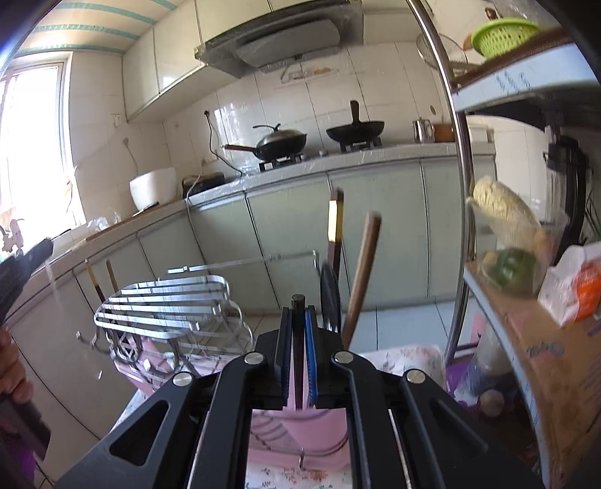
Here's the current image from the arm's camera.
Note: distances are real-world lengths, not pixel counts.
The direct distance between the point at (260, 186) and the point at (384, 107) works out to 92.9 cm.
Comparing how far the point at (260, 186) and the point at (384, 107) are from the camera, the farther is the point at (384, 107).
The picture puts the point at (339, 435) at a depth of 16.8 cm.
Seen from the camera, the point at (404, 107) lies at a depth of 109.8 cm.
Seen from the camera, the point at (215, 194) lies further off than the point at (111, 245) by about 36.2 cm.
